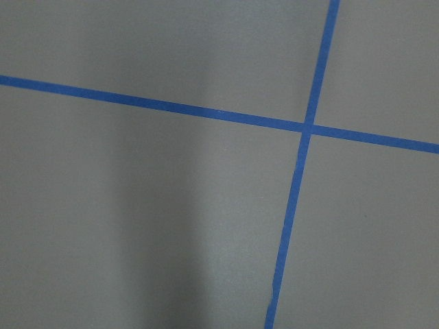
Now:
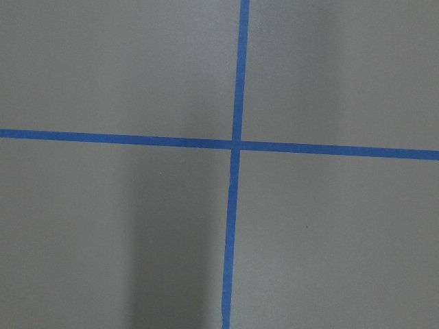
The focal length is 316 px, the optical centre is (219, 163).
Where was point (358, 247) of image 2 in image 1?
[410, 239]
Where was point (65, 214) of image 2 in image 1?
[121, 182]
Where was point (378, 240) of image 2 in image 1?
[430, 234]
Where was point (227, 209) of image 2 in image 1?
[289, 192]
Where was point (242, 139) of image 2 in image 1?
[314, 123]
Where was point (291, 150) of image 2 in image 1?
[362, 139]
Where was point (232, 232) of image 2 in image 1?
[291, 214]
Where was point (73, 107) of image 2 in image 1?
[134, 67]
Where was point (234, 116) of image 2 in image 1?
[309, 98]
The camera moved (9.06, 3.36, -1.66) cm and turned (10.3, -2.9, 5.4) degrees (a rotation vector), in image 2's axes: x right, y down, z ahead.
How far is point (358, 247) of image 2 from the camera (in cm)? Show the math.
Same point in image 1: (410, 239)
Lens distortion: small
With the camera's turn undone = (410, 239) rotated by (-10.3, 2.9, -5.4) degrees = (455, 285)
Shift in x = 455 − 358 = 97 px
Pixels from centre = 455 − 219 = 236 px
Depth = (focal length × move right − pixels from centre × move ahead) / shift = (316 × 9.06 − 236 × (-1.66)) / 97 = (2862.96 − (-391.76)) / 97 = 3254.72 / 97 = 33.6 cm
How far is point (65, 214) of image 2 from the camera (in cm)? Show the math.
Same point in image 1: (121, 182)
Lens distortion: small
With the camera's turn undone = (121, 182) rotated by (-10.3, 2.9, -5.4) degrees = (141, 248)
Shift in x = 141 − 65 = 76 px
Pixels from centre = 141 − 219 = -78 px
Depth = (focal length × move right − pixels from centre × move ahead) / shift = (316 × 9.06 − (-78) × (-1.66)) / 76 = (2862.96 − 129.48) / 76 = 2733.48 / 76 = 36.0 cm
